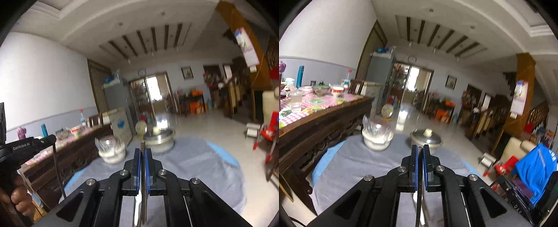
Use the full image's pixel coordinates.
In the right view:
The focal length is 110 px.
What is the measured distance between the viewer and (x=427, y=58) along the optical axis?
4.445 m

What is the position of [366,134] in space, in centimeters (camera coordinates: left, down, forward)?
(27.8, 10.9, 52.0)

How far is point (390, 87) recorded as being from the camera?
3.948 m

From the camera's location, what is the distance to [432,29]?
232.0cm

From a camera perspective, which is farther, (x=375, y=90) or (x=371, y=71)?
(x=371, y=71)

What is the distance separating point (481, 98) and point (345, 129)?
5.984 metres

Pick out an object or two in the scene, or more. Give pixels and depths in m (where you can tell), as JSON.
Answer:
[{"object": "grey cloth", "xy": [352, 162], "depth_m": 0.383}, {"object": "carved dark wood table", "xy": [319, 122]}, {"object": "steel pot", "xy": [425, 139], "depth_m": 0.625}, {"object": "white bowl", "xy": [377, 141], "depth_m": 0.503}]

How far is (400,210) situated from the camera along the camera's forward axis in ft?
0.804

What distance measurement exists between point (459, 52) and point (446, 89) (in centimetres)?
192.4

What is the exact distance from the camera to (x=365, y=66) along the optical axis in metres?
2.508

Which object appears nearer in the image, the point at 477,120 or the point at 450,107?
the point at 477,120

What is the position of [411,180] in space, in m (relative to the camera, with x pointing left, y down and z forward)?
(0.005, 0.047, 0.066)

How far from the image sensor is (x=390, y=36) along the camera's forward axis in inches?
122.81

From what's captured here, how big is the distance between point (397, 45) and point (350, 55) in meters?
2.941

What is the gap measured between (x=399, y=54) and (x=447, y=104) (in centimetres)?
308.0

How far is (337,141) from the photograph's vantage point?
46.6 cm

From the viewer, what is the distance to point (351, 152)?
44.3 centimetres

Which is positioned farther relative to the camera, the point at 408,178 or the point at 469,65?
the point at 469,65
